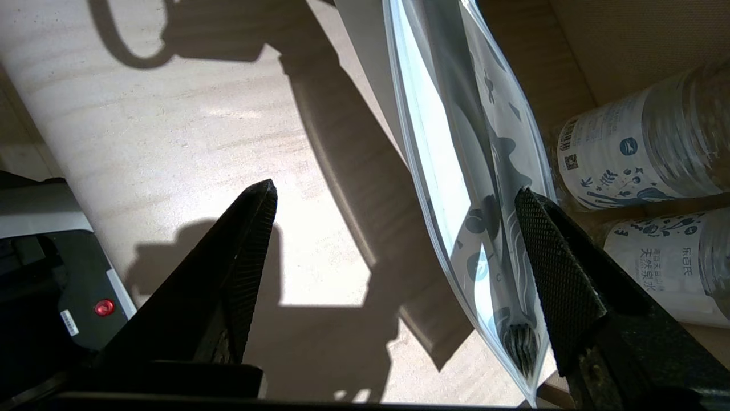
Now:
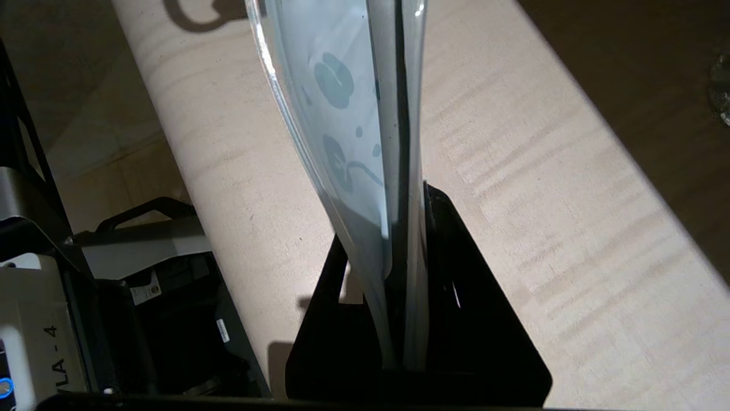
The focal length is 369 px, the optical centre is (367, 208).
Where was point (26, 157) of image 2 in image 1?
out of view
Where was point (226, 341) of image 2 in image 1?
[74, 334]
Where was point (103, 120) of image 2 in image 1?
out of view
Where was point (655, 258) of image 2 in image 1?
hidden
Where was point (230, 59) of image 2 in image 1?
[149, 91]
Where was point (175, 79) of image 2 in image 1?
[79, 104]
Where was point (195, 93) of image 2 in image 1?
[107, 125]
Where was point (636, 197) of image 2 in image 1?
hidden
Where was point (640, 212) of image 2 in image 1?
hidden
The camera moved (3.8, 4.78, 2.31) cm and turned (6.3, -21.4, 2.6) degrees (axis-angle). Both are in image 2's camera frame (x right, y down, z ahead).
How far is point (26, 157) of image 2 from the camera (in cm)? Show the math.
In image 1: out of view, so can't triangulate
Depth by eye ≈ 35.6 cm
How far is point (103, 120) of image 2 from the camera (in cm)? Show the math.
In image 1: out of view, so can't triangulate
Depth by eye ≈ 109.4 cm
